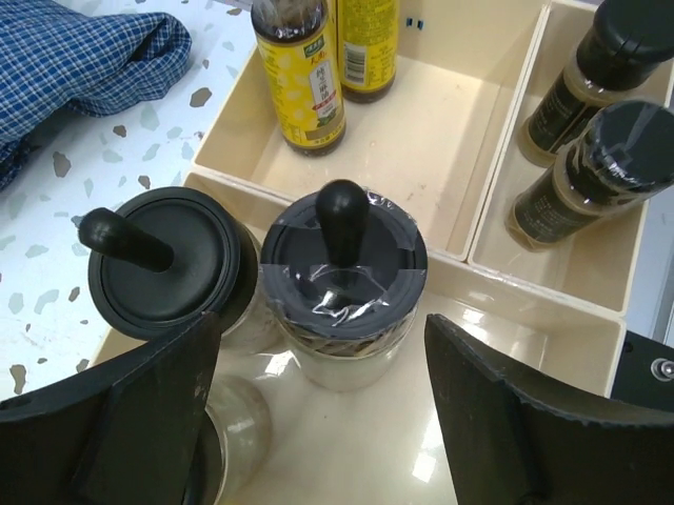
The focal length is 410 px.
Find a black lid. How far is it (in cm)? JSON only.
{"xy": [371, 242], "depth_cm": 12.9}
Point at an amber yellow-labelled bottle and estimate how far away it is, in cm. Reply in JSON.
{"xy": [293, 31], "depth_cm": 19.0}
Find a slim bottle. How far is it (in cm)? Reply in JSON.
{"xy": [612, 168], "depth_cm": 16.3}
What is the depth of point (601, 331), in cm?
19.3
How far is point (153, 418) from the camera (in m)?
0.094
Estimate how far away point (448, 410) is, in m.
0.117
